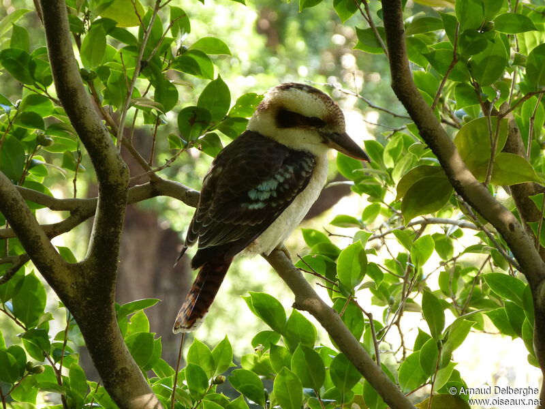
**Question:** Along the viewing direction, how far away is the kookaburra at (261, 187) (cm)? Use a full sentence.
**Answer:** Looking through the camera, the kookaburra at (261, 187) is about 108.8 cm away.

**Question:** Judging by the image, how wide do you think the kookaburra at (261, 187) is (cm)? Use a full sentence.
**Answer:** The real-world width of the kookaburra at (261, 187) is close to 12.4 cm.

